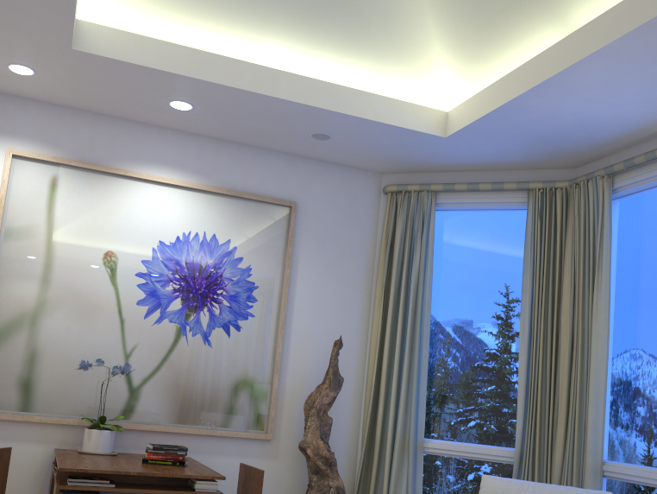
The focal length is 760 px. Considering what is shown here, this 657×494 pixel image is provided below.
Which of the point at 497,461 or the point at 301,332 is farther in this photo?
the point at 301,332

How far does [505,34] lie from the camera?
12.3ft

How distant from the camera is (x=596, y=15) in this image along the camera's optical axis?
3.35 meters

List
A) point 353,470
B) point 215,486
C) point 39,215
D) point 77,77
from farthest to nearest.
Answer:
point 353,470
point 39,215
point 77,77
point 215,486

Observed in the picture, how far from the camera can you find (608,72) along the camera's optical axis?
333 centimetres

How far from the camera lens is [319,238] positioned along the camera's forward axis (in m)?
4.84

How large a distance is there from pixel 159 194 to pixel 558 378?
2.54 metres

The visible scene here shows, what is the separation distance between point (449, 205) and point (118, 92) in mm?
2091

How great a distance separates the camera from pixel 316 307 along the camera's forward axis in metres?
4.76

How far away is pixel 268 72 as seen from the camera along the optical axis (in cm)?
398

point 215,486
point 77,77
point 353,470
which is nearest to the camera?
point 215,486

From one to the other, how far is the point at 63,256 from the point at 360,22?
6.73ft

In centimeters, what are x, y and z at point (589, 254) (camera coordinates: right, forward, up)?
(146, 426, -4)

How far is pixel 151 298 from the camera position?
4400 mm

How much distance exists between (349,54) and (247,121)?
0.69 m

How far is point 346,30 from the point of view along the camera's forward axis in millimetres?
4009

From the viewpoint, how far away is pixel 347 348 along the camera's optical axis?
4792mm

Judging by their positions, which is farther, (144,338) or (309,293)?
(309,293)

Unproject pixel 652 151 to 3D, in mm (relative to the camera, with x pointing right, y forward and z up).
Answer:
(1636, 3889, 479)

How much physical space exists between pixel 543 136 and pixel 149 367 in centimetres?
253

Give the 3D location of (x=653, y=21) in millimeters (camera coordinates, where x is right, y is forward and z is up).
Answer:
(1207, 2893, 836)

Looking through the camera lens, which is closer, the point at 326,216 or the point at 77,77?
the point at 77,77

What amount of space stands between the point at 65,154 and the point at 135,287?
33.2 inches
